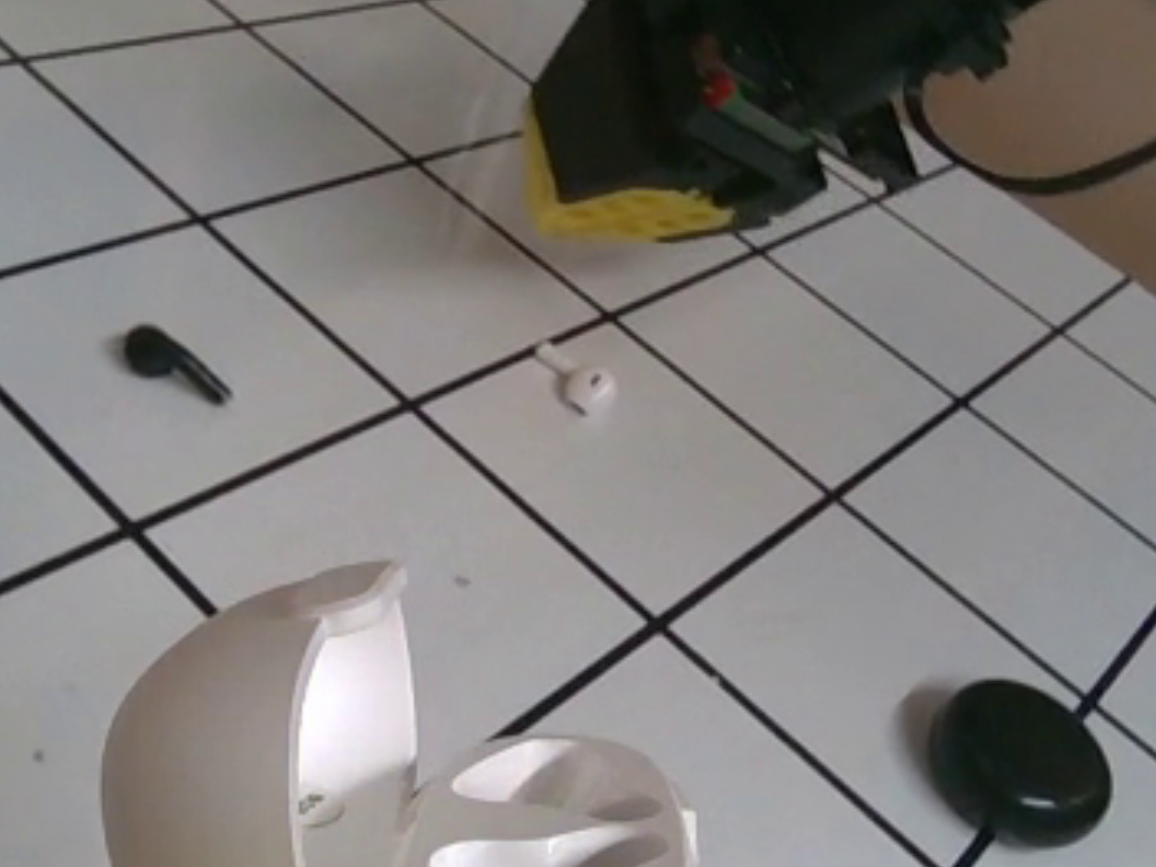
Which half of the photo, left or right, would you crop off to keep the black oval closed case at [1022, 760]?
left
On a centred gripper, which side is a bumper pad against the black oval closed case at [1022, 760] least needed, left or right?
left
